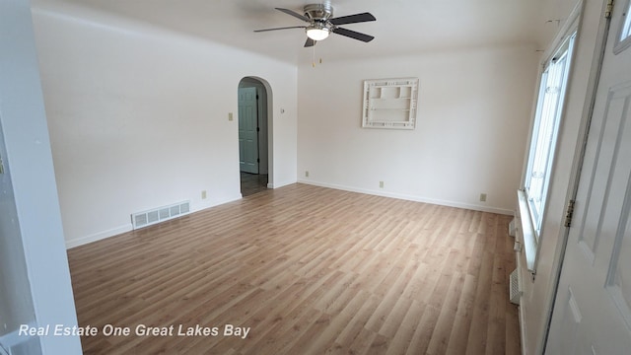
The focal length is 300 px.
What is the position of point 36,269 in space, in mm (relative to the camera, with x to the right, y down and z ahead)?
(-981, 325, 1045)

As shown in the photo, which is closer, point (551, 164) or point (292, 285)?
point (551, 164)

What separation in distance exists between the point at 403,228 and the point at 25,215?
3.52 meters

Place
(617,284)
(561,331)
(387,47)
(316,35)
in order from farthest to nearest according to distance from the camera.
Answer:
1. (387,47)
2. (316,35)
3. (561,331)
4. (617,284)

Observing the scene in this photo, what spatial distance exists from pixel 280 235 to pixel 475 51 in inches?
147

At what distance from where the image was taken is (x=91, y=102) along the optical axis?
3.08m

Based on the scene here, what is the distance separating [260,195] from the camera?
5.25m

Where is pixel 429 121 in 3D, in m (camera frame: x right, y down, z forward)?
(1.81, -0.88, 4.71)

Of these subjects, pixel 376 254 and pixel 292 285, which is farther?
pixel 376 254

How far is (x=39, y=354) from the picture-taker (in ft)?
3.72

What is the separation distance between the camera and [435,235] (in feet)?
11.7

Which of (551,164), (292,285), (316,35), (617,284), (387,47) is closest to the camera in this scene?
(617,284)

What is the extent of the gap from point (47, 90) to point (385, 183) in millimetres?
4606

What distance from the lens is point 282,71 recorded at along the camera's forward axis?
5.56 meters

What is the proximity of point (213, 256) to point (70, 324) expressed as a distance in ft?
5.78

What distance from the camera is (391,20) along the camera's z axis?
3.09 m

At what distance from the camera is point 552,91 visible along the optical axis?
2662 millimetres

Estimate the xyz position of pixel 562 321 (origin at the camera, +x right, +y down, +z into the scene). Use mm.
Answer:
(892, 522, 1072)

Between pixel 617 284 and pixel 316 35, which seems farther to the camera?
pixel 316 35

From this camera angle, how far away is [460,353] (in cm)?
175

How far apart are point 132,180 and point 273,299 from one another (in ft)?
7.99

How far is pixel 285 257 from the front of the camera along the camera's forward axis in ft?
9.57

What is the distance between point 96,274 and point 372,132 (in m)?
4.29
